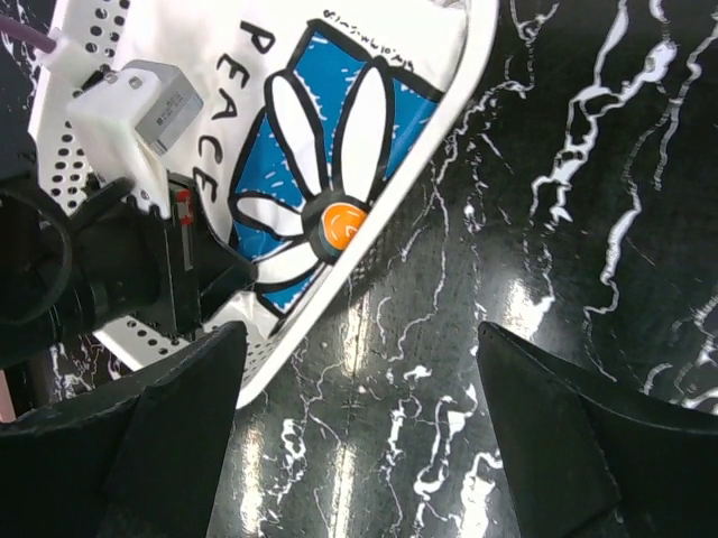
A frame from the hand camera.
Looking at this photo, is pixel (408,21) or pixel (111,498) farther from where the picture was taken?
Pixel (408,21), it's more distant.

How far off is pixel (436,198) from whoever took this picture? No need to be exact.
30 centimetres or so.

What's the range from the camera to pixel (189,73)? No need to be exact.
Roughly 33 centimetres from the viewpoint.

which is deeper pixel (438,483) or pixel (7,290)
Pixel (438,483), by depth.

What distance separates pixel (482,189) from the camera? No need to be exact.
About 29 centimetres from the camera.

